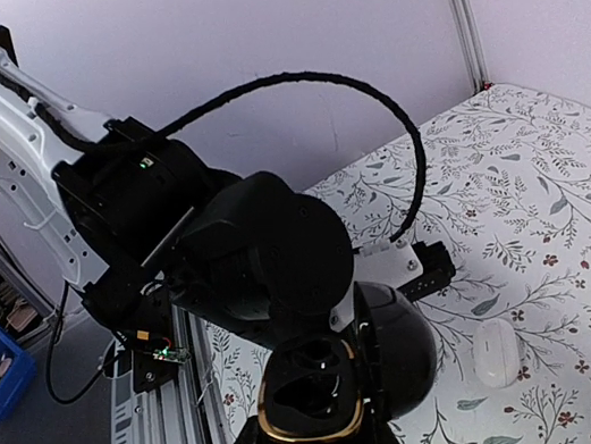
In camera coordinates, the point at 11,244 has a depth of 59.9 cm.
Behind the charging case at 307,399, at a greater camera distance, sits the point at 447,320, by 27.1 cm.
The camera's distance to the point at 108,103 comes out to 56.7 cm.
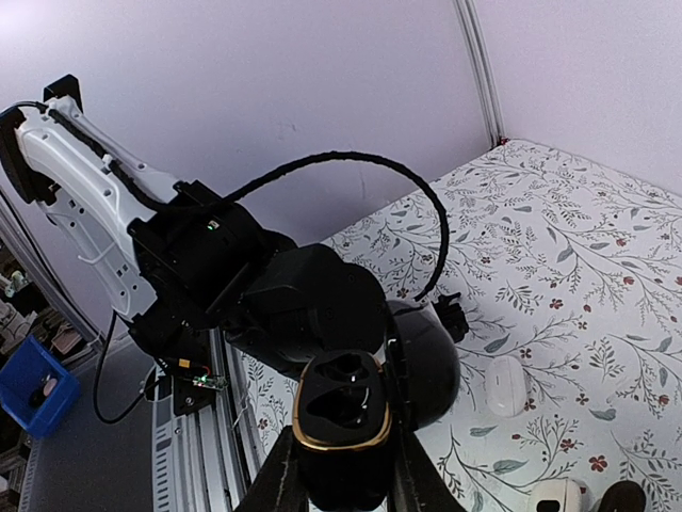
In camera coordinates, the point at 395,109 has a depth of 69.7 cm.
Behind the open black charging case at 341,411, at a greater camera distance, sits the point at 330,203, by 65.6 cm.
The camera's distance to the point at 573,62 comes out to 48.5 cm.
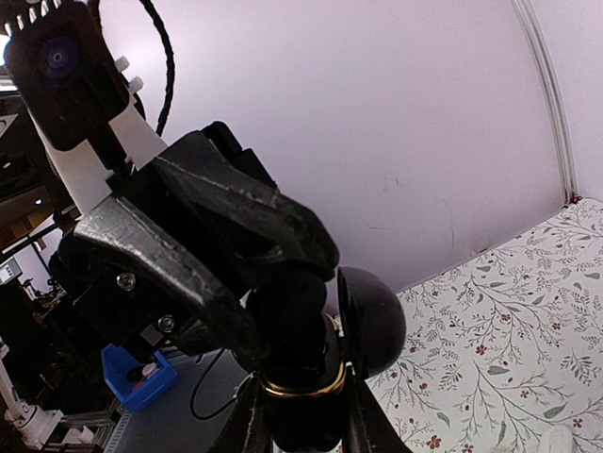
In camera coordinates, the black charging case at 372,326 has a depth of 8.2 cm.
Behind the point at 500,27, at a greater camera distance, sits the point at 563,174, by 9.4 cm.
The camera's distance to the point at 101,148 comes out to 10.8 cm.
